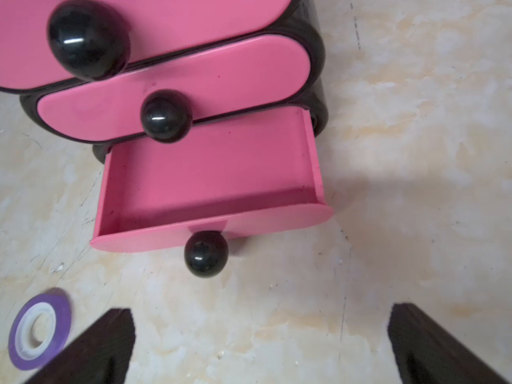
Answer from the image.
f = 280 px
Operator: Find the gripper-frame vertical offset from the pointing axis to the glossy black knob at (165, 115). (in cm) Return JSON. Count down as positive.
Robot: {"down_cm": -4.0}
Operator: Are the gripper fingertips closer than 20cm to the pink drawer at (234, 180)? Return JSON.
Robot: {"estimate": true}
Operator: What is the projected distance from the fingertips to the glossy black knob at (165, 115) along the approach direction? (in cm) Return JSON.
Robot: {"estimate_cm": 9.9}
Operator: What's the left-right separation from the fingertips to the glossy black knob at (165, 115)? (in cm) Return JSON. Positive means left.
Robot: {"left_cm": 5.6}
